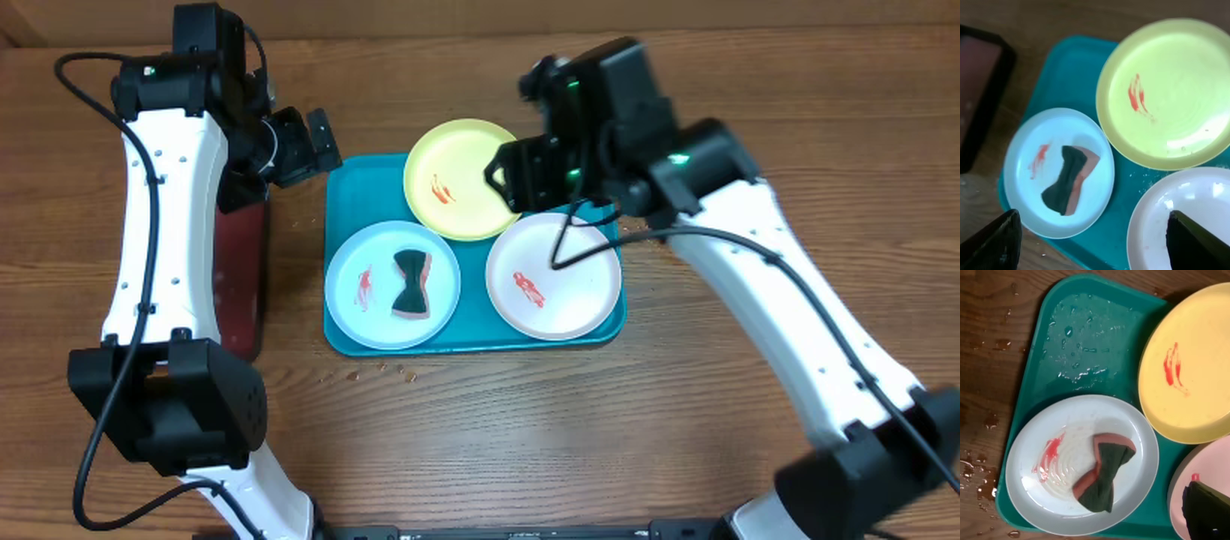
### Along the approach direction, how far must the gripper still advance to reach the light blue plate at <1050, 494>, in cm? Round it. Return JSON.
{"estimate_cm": 16}

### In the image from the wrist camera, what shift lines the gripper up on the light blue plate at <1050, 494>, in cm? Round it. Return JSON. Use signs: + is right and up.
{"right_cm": -2, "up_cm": -17}

